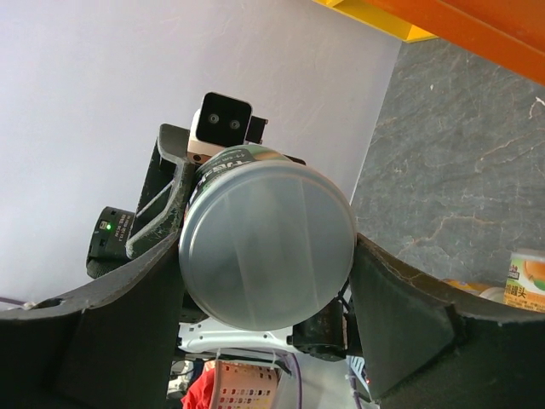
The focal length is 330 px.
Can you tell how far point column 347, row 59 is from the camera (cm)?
74.8 cm, roughly.

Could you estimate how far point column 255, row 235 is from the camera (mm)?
117 mm.

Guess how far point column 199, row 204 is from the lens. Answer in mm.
Roughly 114 mm from the viewpoint.

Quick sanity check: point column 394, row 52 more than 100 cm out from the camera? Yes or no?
No.

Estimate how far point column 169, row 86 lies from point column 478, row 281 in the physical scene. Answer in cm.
Estimated: 63.6 cm.

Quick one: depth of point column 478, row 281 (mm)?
Depth: 389 mm.

